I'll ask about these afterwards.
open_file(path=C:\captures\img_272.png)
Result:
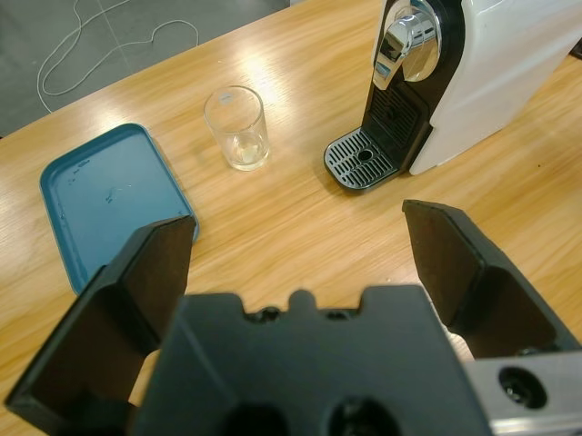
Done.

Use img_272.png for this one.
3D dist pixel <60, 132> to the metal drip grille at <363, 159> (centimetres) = 48
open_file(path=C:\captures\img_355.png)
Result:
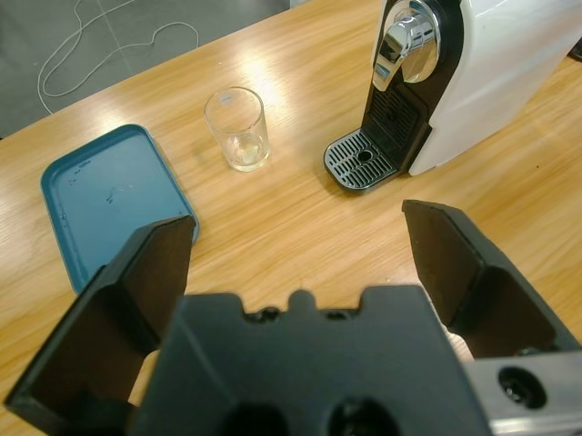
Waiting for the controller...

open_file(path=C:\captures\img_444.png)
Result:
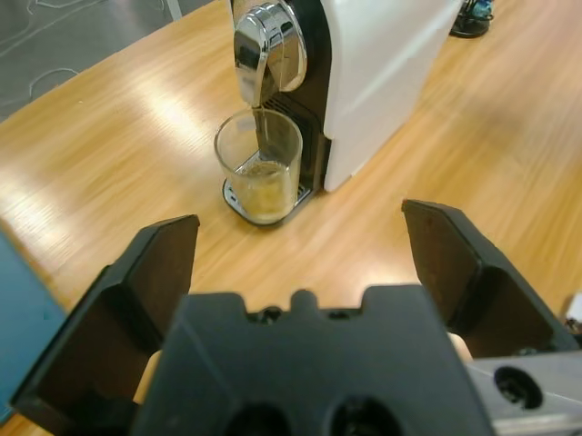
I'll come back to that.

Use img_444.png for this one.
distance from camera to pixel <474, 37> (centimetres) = 46
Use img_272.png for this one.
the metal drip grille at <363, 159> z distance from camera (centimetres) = 36
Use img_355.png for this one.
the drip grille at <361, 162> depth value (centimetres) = 36
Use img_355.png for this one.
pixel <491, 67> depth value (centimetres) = 23
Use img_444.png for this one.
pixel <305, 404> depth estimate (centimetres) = 4
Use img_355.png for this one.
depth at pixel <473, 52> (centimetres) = 20
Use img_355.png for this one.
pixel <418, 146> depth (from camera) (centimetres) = 31
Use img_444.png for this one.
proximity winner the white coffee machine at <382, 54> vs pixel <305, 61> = pixel <305, 61>
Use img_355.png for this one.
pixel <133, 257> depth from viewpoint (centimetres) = 8
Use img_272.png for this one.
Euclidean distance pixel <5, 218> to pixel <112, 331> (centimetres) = 49
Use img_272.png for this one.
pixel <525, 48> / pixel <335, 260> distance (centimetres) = 27
